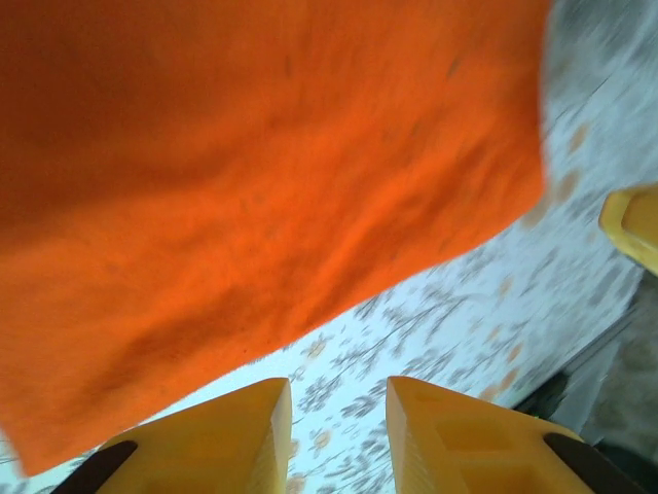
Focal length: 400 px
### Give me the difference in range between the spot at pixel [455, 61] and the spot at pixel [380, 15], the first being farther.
2.8 centimetres

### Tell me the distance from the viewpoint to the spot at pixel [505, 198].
22.4 centimetres

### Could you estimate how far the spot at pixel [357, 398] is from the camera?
24.8 centimetres

